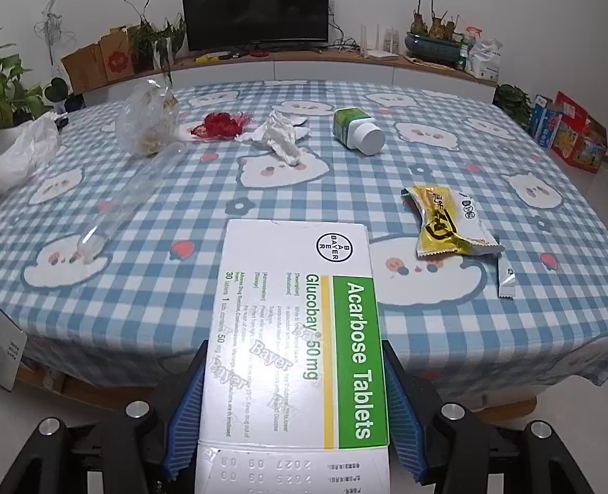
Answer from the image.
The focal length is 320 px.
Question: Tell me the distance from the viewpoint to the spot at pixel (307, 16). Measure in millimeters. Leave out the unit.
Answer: 1288

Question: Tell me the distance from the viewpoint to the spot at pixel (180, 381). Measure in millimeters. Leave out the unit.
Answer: 84

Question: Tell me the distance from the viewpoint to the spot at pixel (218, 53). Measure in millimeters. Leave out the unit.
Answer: 1405

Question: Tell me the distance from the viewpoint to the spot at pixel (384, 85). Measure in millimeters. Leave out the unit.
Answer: 622

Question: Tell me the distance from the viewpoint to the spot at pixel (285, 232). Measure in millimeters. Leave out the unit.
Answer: 133

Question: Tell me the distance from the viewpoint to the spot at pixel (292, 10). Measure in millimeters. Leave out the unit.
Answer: 1263

